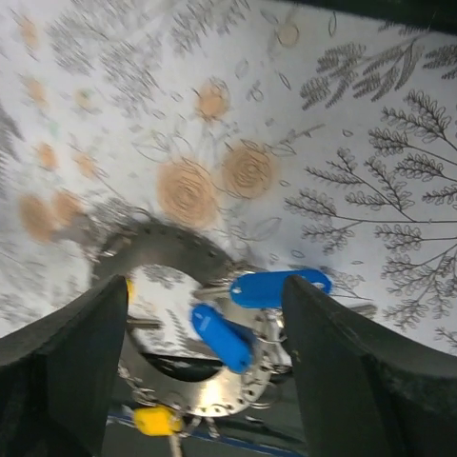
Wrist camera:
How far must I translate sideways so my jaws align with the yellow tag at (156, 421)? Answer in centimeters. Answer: 3.7 centimeters to the left.
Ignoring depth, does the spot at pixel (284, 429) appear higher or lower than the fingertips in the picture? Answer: Lower.
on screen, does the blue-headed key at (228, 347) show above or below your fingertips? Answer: Below.
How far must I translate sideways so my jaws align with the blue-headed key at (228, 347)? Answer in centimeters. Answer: 1.4 centimeters to the right.
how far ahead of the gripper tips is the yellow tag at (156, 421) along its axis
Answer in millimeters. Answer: ~8 millimeters.
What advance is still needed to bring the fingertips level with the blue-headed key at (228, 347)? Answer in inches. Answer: ~0.9 inches.
